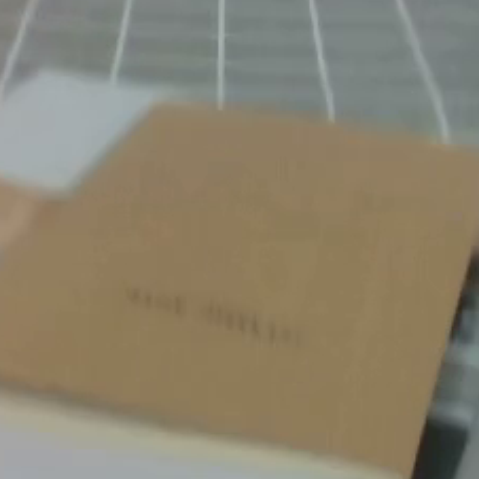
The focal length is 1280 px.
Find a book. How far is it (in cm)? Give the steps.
Position in the image: (240, 295)
Edges: (5, 249), (451, 322)
Size in pixels = sqrt((451 - 5)^2 + (322 - 249)^2) = 452 px
True size: about 14.6 cm
Distance from the camera = focal length * true size / size in pixels = 1280 * 14.6 / 452 = 41.3 cm
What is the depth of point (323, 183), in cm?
47.4
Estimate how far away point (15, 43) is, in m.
0.621
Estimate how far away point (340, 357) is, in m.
0.379
